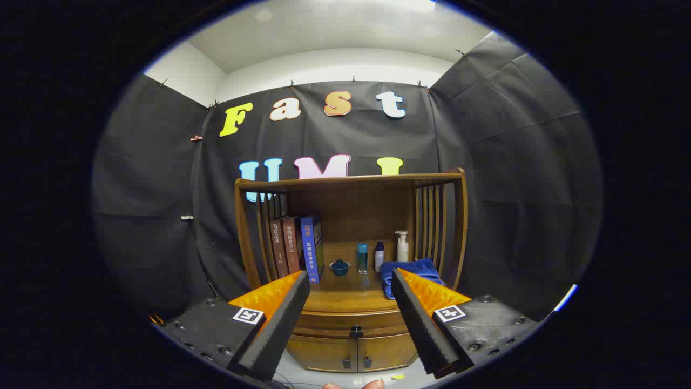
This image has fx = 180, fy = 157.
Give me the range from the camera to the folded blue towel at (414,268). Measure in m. 0.495 m, roughly.
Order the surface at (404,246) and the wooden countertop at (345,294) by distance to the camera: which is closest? The wooden countertop at (345,294), I think.
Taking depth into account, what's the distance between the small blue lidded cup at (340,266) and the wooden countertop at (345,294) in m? It's about 0.156 m.
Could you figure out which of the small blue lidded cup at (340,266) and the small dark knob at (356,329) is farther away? The small blue lidded cup is the farther one.
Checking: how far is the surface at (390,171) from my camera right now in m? Close to 0.990 m.
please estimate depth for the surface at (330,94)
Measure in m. 0.981 m, roughly.
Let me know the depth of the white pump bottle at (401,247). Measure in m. 0.625 m from the camera.
